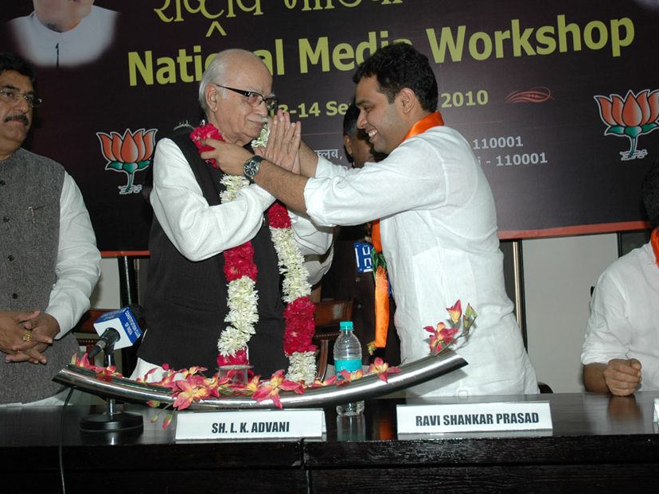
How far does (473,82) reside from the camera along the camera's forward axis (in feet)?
13.4

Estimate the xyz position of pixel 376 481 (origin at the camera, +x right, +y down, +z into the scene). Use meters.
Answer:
(0.10, 0.50, 1.66)

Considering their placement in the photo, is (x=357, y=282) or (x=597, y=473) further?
(x=357, y=282)

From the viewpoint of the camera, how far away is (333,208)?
7.48 feet

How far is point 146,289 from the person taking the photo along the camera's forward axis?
2440 mm

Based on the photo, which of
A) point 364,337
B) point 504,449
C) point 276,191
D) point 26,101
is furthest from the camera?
point 364,337

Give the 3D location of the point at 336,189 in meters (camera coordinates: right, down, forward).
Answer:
(0.02, -0.17, 2.28)

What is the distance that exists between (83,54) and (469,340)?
9.86 feet

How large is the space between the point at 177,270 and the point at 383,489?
3.33 ft

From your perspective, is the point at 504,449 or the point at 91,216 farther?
the point at 91,216

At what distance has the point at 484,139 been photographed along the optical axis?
13.4ft

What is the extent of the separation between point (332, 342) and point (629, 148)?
179 cm

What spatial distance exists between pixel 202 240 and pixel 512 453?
1.07 metres

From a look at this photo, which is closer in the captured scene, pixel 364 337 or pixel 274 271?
pixel 274 271

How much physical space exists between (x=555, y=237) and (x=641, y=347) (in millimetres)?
1694

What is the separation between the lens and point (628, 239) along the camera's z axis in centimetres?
438

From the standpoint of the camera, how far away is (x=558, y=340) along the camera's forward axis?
4425 mm

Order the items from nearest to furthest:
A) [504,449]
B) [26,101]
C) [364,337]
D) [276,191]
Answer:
[504,449]
[276,191]
[26,101]
[364,337]

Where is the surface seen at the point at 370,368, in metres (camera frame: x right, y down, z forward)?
(0.10, 0.30, 1.92)

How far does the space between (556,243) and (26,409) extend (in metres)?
3.07

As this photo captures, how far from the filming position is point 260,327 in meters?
2.43

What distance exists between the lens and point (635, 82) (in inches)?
156

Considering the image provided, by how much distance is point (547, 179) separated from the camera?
4015 millimetres
